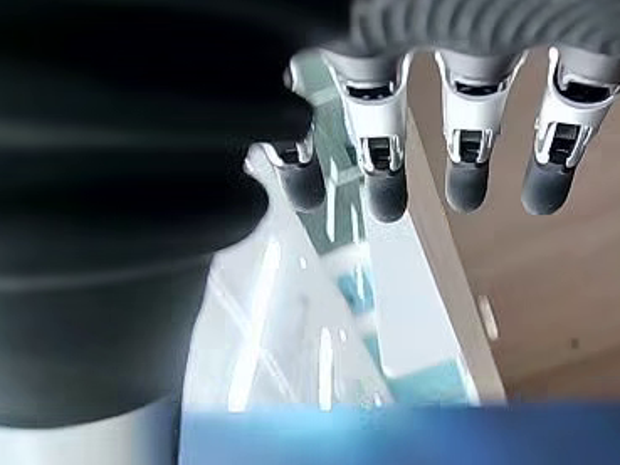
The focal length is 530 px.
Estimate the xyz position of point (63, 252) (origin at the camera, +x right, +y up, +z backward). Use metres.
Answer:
(-0.024, -0.002, -0.054)

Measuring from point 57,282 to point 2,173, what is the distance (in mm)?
11

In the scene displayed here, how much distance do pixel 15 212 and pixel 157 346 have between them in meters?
0.022

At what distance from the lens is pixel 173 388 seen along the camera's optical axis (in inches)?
2.83

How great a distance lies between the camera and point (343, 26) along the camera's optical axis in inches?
2.80

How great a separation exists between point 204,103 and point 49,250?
21 millimetres

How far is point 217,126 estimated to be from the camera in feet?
0.202

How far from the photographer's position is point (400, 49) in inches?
3.52

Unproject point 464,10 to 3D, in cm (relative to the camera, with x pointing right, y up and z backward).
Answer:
(2.3, 3.2, -8.4)

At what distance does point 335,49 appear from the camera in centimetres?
7.8

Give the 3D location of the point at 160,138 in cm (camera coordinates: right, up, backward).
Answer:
(-1.5, 0.9, -5.7)

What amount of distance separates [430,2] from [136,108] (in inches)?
1.81

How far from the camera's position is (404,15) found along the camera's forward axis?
0.079 m

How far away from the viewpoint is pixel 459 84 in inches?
5.75

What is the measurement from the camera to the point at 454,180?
192 mm

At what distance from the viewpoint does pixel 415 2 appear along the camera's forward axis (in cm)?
7.7

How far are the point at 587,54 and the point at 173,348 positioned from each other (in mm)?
97
